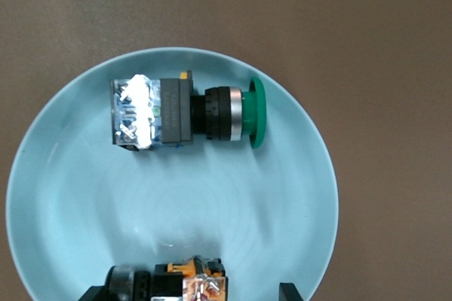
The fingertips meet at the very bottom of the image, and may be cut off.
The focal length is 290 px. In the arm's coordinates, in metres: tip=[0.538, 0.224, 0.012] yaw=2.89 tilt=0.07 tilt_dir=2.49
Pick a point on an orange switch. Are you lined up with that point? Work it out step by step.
Orange switch: at (183, 297)
Spot straight below the gripper: (194, 290)
Error right in the picture ≈ -0.006 m
Error up in the picture ≈ 0.002 m
Picture right, in the arm's axes = (cos(yaw), sin(yaw)) = (cos(2.89), sin(2.89)) = (-0.969, 0.249)
Picture up, in the arm's axes = (-sin(yaw), cos(yaw)) = (-0.249, -0.969)
Move = error right × picture right + error up × picture up = -0.006 × (-0.969, 0.249) + 0.002 × (-0.249, -0.969) = (0.005, -0.003) m
New position = tip + move = (0.538, 0.224) + (0.005, -0.003) = (0.543, 0.221) m
Distance to move = √(0.005² + (-0.003)²) = 0.006 m
Lined up (within 0.02 m)? 0.006 < 0.02, so yes
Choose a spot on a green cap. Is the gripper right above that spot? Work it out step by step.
Green cap: at (257, 113)
Spot straight below the gripper: (194, 290)
Error right in the picture ≈ 0.035 m
Error up in the picture ≈ 0.097 m
Picture right, in the arm's axes = (cos(yaw), sin(yaw)) = (cos(2.89), sin(2.89)) = (-0.969, 0.249)
Picture up, in the arm's axes = (-sin(yaw), cos(yaw)) = (-0.249, -0.969)
Move = error right × picture right + error up × picture up = 0.035 × (-0.969, 0.249) + 0.097 × (-0.249, -0.969) = (-0.058, -0.085) m
New position = tip + move = (0.538, 0.224) + (-0.058, -0.085) = (0.480, 0.139) m
Distance to move = √((-0.058)² + (-0.085)²) = 0.103 m
Lined up (within 0.02 m)? 0.103 ≥ 0.02, so no
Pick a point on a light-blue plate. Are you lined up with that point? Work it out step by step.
Light-blue plate: at (44, 184)
Spot straight below the gripper: (194, 290)
Error right in the picture ≈ -0.085 m
Error up in the picture ≈ 0.061 m
Picture right, in the arm's axes = (cos(yaw), sin(yaw)) = (cos(2.89), sin(2.89)) = (-0.969, 0.249)
Picture up, in the arm's axes = (-sin(yaw), cos(yaw)) = (-0.249, -0.969)
Move = error right × picture right + error up × picture up = -0.085 × (-0.969, 0.249) + 0.061 × (-0.249, -0.969) = (0.067, -0.080) m
New position = tip + move = (0.538, 0.224) + (0.067, -0.080) = (0.605, 0.144) m
Distance to move = √(0.067² + (-0.080)²) = 0.104 m
Lined up (within 0.02 m)? 0.104 ≥ 0.02, so no
